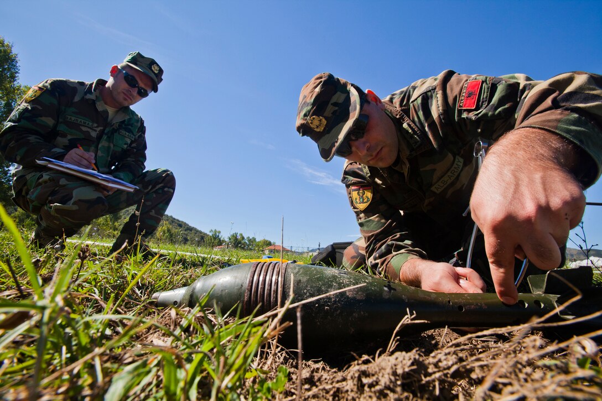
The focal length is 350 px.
From where this photo was taken, how far away is the camouflage patrol cap at x=328, y=111? (Unit: inches) Number only. -> 36.5
For this image, determine the depth of point x=353, y=146. (Unit: inches) Number only. -> 35.4
Measure how far the black sunglasses at x=353, y=135 and the camouflage patrol cap at x=328, y=111 are from each other. (Unit: inches) Number only. -> 4.0
